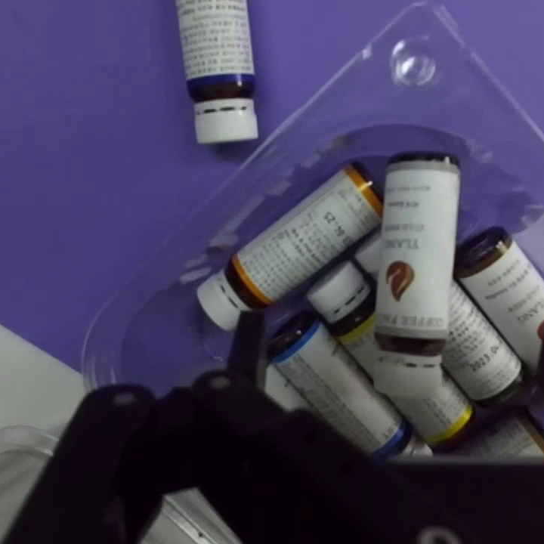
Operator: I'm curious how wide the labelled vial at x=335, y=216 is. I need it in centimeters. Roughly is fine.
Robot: About 2 cm
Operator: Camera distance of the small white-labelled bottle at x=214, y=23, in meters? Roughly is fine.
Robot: About 0.18 m
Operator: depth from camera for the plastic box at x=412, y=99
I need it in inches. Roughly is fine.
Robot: About 8 in
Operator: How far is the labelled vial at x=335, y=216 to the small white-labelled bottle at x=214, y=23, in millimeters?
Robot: About 74 mm
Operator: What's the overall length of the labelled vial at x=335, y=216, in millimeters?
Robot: About 76 mm
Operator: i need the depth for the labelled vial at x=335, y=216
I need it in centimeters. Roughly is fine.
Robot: About 19 cm
